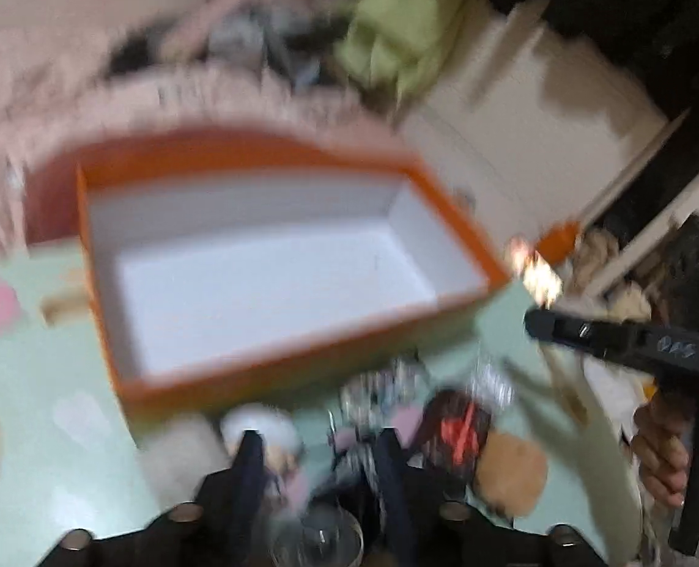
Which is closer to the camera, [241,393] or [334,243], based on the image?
[241,393]

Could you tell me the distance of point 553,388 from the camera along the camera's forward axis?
0.925ft

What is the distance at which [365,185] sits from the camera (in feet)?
1.10

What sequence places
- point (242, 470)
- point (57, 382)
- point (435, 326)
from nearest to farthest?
1. point (242, 470)
2. point (57, 382)
3. point (435, 326)

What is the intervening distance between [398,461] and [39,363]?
0.759 ft

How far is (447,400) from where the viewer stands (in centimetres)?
23.2

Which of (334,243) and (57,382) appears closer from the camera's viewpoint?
(57,382)

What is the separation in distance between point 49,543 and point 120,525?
4.8 centimetres

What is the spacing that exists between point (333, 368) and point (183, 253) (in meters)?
0.14

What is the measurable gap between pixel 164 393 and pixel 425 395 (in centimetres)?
16.9

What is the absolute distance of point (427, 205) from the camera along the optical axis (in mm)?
329

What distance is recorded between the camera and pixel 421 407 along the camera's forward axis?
23.6cm

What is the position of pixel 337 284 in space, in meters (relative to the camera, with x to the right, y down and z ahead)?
(-0.009, 0.001, 0.289)

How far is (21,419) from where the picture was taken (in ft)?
0.50

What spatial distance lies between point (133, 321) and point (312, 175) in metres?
0.18

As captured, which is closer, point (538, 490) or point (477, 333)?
point (538, 490)

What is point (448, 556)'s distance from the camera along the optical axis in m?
0.06

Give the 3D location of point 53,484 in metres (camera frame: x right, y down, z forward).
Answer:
(-0.163, 0.104, 0.137)

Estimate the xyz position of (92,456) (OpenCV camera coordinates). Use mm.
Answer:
(-142, 91, 156)

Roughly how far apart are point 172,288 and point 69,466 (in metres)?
0.14

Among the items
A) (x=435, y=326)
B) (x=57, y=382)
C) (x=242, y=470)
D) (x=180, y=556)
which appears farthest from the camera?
(x=435, y=326)

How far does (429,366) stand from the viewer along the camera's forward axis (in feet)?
0.85

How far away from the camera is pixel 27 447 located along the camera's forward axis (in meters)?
0.14
